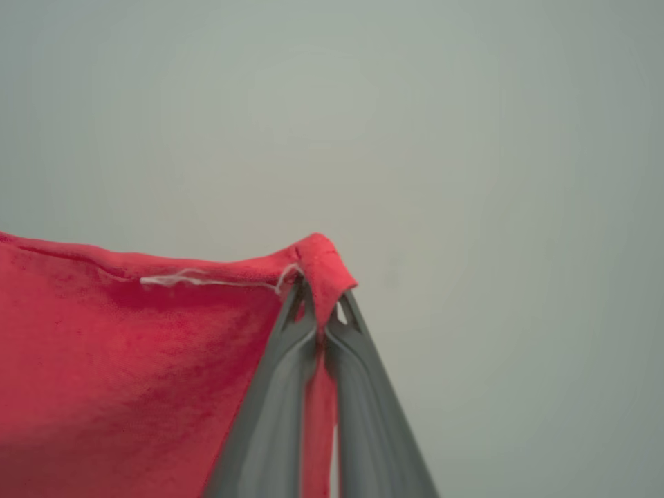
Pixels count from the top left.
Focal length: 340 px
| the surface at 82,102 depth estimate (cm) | 48.2 |
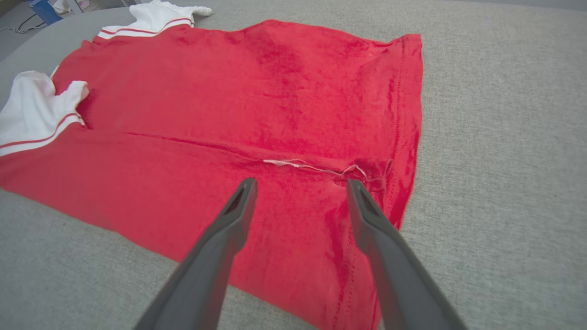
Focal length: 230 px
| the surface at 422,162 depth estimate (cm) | 15.8 |
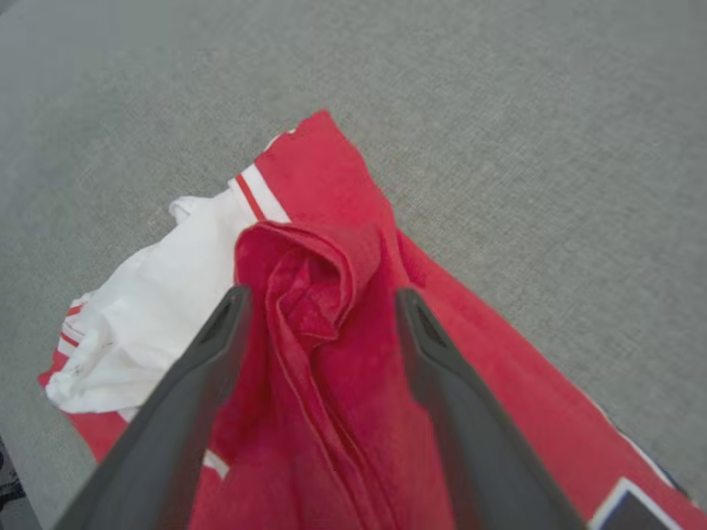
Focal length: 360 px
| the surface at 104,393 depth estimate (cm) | 13.0 |
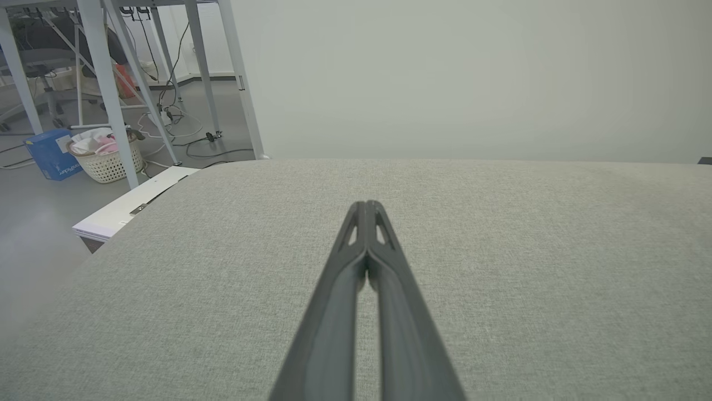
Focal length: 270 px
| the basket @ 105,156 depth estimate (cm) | 110.9 |
